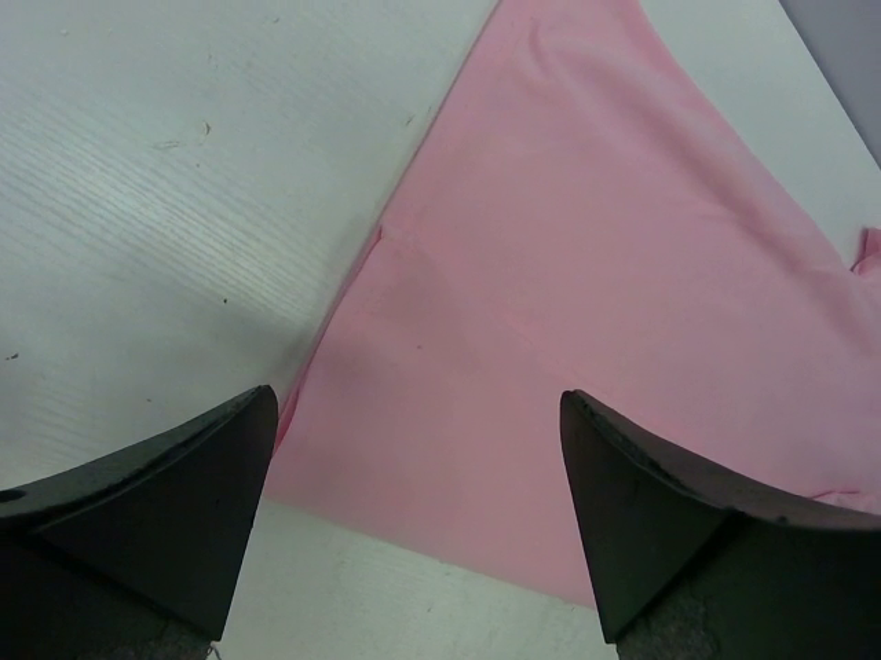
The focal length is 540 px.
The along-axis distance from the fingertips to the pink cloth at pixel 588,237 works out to 161 millimetres.
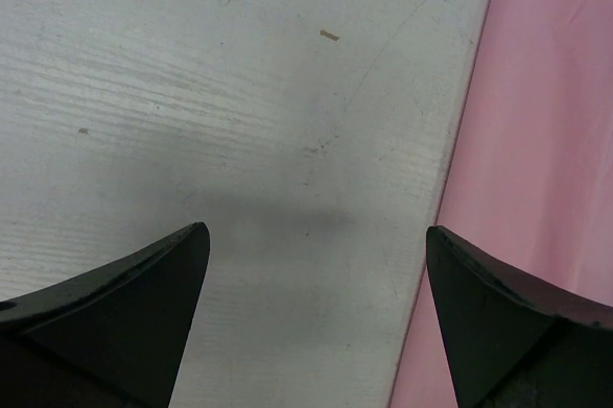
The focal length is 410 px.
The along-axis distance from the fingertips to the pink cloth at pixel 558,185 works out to 98 millimetres.
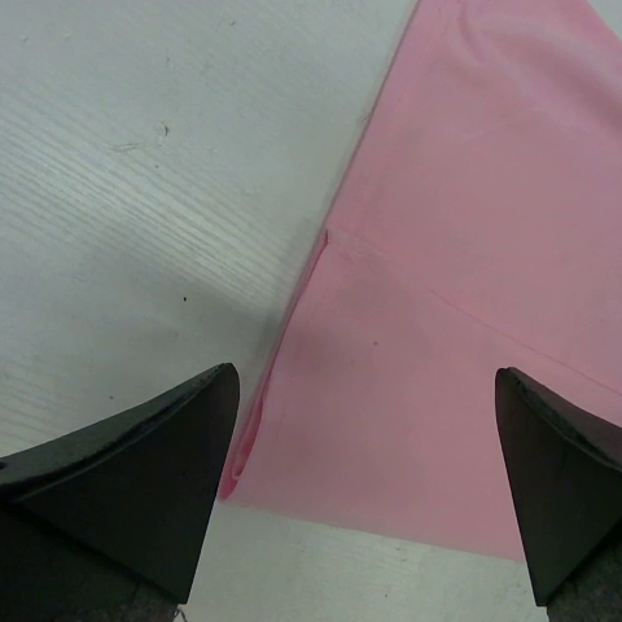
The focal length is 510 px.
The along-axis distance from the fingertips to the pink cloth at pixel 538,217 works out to 155 millimetres.
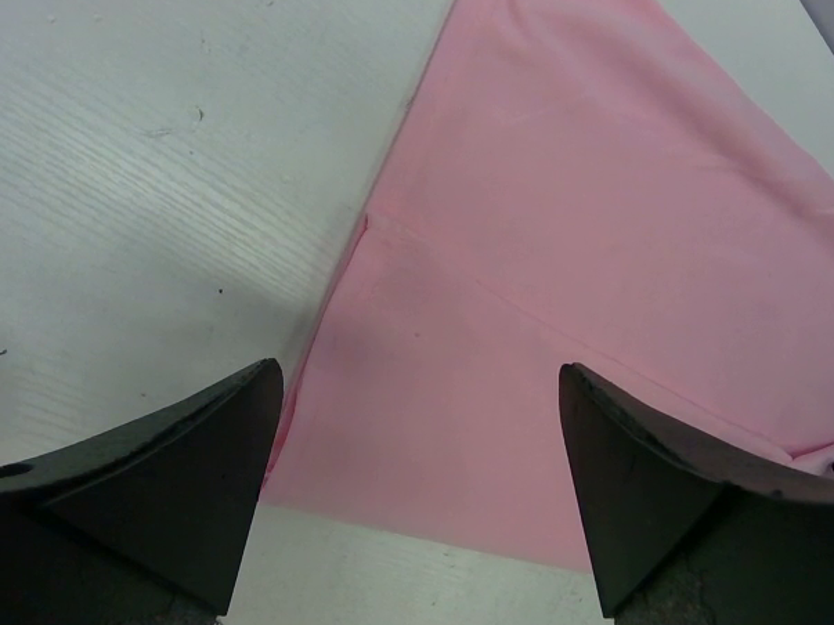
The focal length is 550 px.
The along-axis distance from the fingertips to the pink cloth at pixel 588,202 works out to 158 millimetres.
